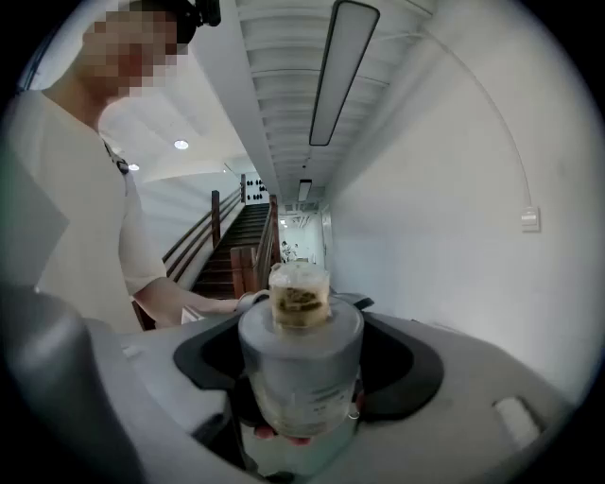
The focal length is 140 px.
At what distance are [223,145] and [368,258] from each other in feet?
14.56

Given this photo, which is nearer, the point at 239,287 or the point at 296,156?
the point at 239,287

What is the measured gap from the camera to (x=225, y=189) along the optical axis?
462.3 cm

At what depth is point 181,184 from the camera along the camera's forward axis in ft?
8.09

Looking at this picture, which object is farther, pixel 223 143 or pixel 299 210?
pixel 299 210

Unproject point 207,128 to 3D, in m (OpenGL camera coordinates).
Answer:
(-2.195, 2.599, -2.462)

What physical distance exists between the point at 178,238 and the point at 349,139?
3.52 metres

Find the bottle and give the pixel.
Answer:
[301, 369]

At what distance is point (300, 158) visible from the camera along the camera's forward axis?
99.30 inches

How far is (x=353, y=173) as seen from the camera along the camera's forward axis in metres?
2.32

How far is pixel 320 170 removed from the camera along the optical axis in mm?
3072

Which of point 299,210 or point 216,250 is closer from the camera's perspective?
point 216,250

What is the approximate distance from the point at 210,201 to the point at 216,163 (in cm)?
153.4

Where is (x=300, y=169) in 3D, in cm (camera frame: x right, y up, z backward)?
(-3.9, 154.5, -297.1)

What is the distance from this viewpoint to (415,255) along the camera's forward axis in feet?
3.49

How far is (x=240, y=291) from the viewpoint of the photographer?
115.2 cm

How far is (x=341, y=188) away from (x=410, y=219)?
6.964 ft

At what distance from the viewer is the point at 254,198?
21.868ft
